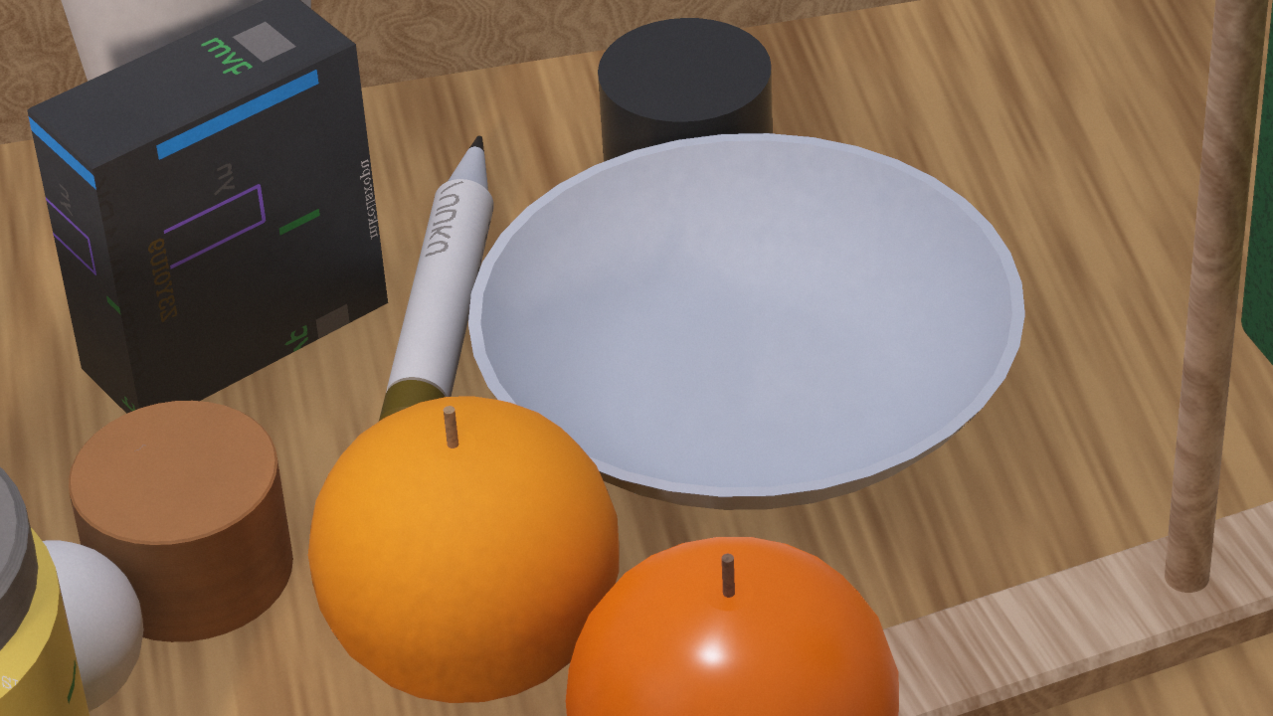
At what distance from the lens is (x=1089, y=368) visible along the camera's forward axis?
0.811m

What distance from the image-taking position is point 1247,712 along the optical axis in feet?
2.375

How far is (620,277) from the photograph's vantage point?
82.9cm

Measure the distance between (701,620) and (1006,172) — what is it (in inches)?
9.66

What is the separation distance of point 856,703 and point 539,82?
29.4cm

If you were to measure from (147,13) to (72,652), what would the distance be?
0.214m

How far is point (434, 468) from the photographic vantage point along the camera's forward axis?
0.702 metres

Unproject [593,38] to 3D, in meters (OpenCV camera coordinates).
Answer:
(-0.017, -0.124, 1.269)

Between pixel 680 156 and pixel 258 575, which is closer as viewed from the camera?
pixel 258 575

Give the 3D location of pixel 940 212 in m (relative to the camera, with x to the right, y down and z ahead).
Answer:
(0.076, -0.036, 0.818)

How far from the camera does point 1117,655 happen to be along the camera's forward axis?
2.374 ft

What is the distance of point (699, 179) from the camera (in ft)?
2.751

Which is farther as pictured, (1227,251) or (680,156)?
(680,156)

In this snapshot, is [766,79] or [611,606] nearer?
[611,606]

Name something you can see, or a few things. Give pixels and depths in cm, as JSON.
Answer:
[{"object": "marker", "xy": [443, 287], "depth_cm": 82.1}, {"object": "bowl", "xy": [749, 317], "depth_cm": 82.5}]

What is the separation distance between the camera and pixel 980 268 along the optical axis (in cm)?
80.5

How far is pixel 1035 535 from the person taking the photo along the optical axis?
0.768m

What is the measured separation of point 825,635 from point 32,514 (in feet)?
0.728
